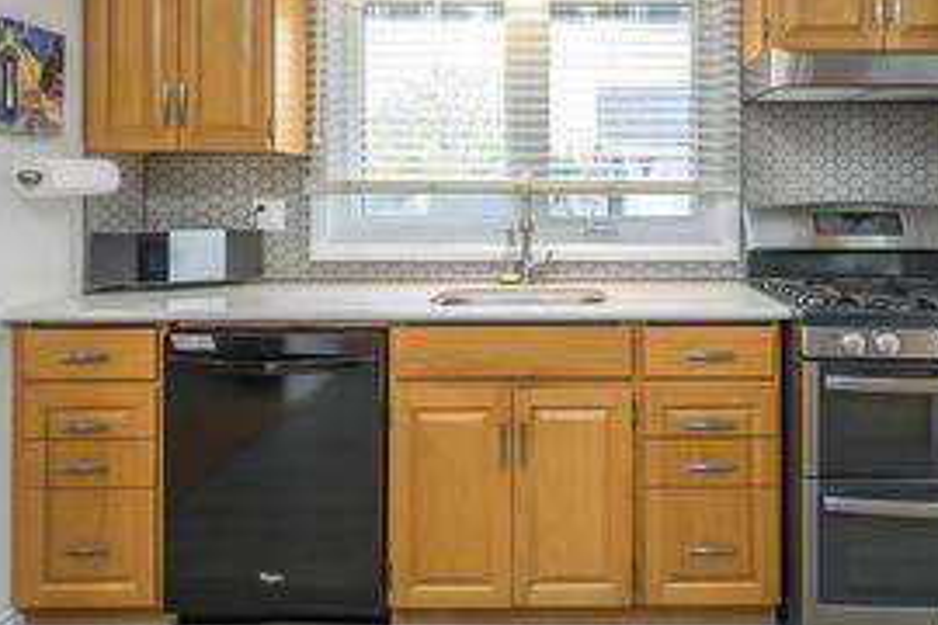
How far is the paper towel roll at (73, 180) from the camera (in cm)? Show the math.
Edges: (12, 179), (122, 176)
Real size ≈ 31.3 cm
Size in pixels = √((122 − 12)² + (179 − 176)²) = 110 px
Focal length ≈ 1030 px
Depth = focal length × real size / size in pixels = 1030 × 31.3 / 110 = 293.1 cm
